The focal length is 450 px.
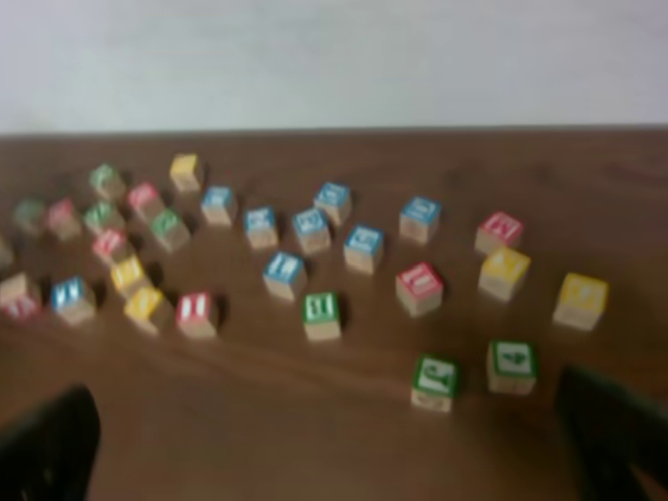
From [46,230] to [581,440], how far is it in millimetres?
633

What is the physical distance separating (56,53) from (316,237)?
45.1cm

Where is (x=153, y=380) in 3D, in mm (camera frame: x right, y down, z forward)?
(-167, 121, 411)

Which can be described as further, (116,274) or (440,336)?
(116,274)

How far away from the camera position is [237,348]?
420 millimetres

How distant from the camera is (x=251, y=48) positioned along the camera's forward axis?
0.532 metres

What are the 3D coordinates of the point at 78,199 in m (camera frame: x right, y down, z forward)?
(-0.344, -0.069, 0.590)

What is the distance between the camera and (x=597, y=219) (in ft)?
1.496

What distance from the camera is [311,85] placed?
0.559m

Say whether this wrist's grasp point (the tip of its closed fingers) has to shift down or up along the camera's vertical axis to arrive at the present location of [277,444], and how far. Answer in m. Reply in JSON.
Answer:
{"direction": "down", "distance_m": 0.122}

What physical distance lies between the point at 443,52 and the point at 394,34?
57 mm

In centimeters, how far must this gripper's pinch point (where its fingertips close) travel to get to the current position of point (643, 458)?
5.8

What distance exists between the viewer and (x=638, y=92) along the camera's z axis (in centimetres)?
50.1

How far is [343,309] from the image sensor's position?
43.1cm

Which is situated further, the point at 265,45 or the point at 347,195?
the point at 265,45

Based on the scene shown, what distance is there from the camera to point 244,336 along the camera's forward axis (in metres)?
0.427

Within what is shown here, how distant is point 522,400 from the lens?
35.9 cm

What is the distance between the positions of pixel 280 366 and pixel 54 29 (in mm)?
517

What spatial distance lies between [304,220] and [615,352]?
0.974 ft

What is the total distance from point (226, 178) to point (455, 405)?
1.251 ft

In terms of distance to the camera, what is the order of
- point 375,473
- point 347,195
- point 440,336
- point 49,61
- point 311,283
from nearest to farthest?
point 375,473, point 440,336, point 311,283, point 347,195, point 49,61

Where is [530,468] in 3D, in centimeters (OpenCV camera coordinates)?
(14.1, 15.6, 32.9)

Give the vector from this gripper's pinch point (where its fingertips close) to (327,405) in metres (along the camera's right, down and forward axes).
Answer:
(-0.001, 0.095, 0.281)

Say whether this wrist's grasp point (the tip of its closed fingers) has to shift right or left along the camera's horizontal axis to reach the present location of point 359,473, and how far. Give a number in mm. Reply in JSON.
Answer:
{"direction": "right", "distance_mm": 24}

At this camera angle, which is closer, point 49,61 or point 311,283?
point 311,283

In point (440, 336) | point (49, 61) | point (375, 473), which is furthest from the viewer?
point (49, 61)

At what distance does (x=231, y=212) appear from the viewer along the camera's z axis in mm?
513
